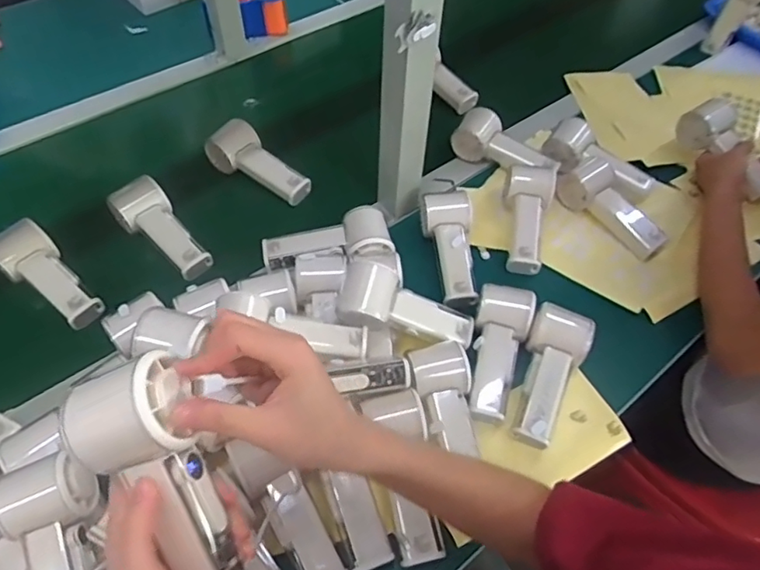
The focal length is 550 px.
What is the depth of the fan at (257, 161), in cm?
74.5
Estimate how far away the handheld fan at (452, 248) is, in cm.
67.7
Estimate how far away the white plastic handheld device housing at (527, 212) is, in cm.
70.6
